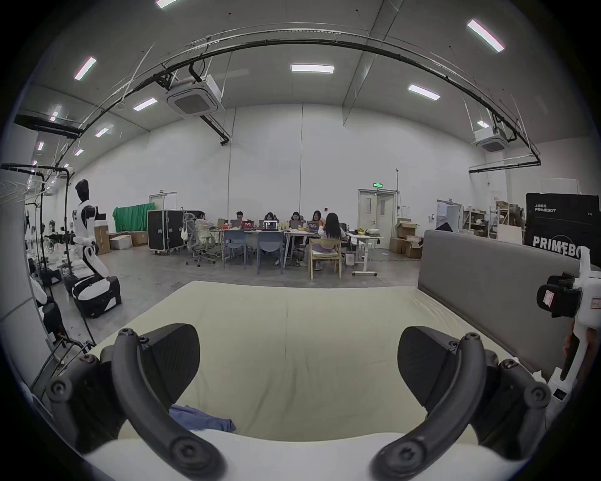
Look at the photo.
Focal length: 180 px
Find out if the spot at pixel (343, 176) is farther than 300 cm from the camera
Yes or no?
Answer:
yes
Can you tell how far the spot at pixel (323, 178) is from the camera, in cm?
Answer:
585.7
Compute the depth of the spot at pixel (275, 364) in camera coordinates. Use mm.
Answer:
589
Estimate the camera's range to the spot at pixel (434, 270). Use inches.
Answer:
44.3
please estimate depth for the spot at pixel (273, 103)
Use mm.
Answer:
5452
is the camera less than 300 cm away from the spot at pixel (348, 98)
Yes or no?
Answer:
no
